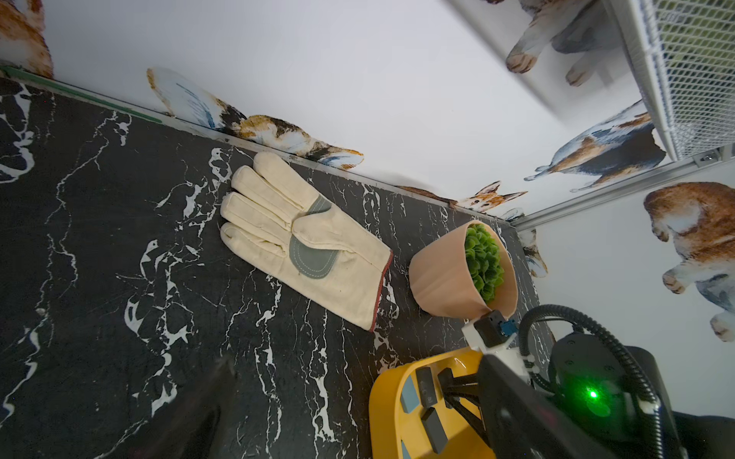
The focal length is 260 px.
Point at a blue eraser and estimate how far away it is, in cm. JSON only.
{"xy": [409, 397], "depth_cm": 34.8}
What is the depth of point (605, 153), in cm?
52.9
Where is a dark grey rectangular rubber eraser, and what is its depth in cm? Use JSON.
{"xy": [430, 418], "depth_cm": 35.5}
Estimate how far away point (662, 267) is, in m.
0.593
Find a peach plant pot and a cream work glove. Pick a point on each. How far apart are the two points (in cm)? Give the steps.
Peach plant pot: pixel (440, 279), depth ~ 37.1 cm
Cream work glove: pixel (287, 230), depth ~ 32.4 cm
Gap across the image ~ 21.9 cm
Depth gap = 37.1 - 32.4 = 4.7 cm
Total distance = sqrt(gap across the image**2 + depth gap**2) = sqrt(21.9**2 + 4.7**2) = 22.4 cm
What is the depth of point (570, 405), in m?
0.232
